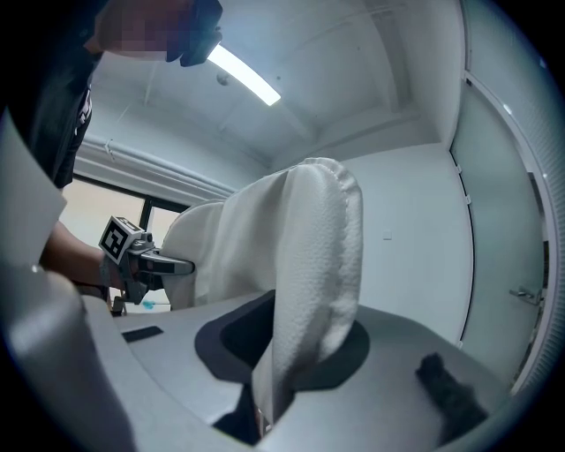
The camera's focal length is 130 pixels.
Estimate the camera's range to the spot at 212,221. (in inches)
8.7 in
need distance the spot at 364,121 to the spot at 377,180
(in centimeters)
122.7 cm
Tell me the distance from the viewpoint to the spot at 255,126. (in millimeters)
2177 mm
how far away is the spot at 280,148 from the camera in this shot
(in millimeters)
2745 mm
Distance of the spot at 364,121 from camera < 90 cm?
no
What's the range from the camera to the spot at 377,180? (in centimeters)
137.7 cm
